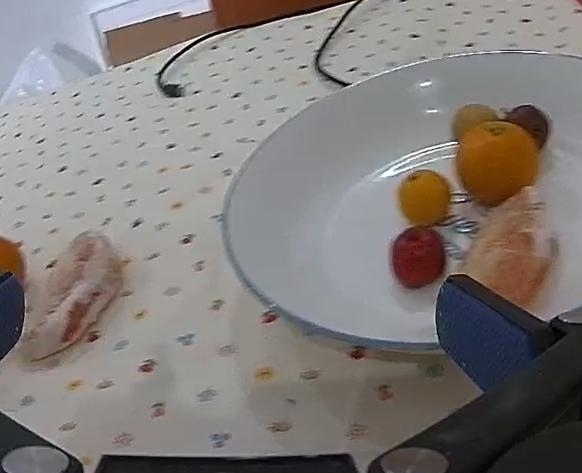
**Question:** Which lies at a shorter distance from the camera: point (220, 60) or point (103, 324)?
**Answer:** point (103, 324)

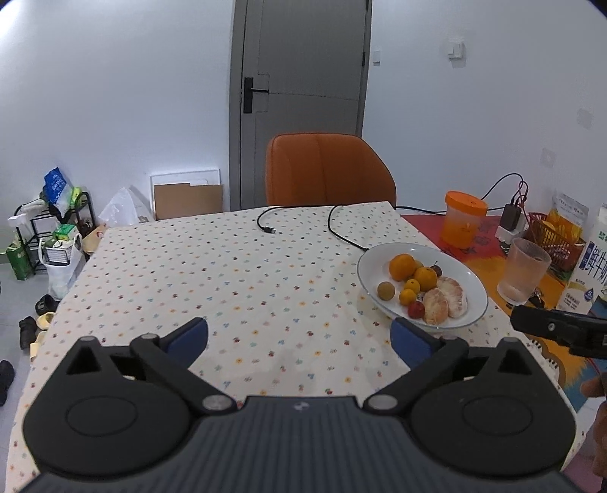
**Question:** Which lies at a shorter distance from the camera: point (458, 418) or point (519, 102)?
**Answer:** point (458, 418)

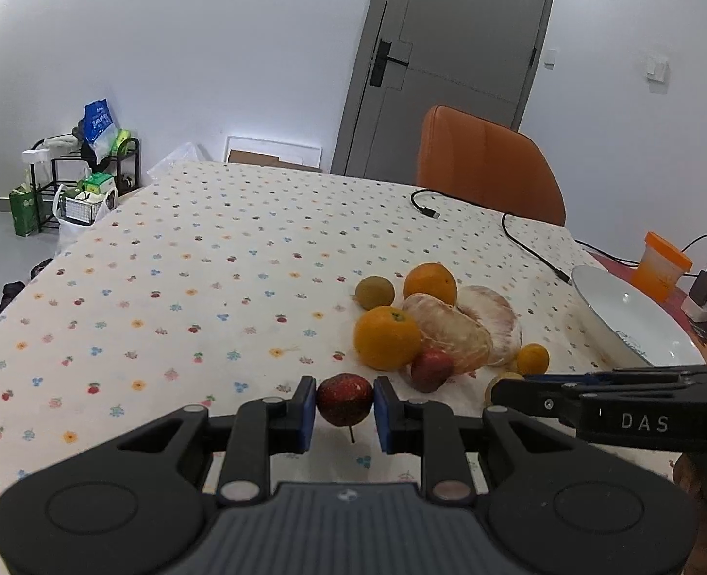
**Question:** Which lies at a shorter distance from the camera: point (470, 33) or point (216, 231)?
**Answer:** point (216, 231)

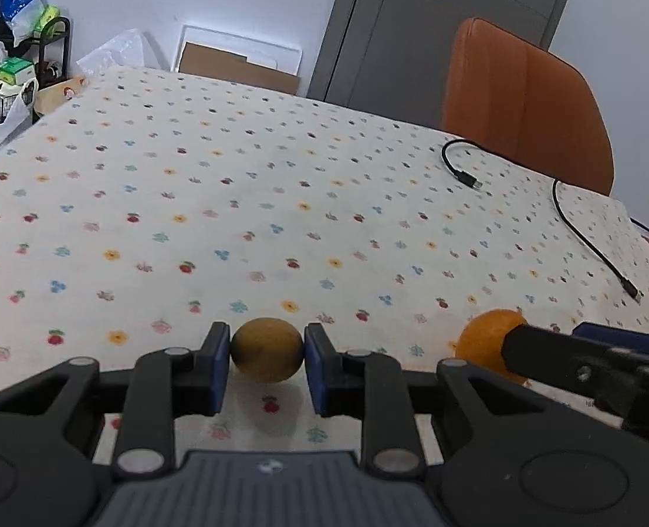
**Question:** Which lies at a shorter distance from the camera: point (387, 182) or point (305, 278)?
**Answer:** point (305, 278)

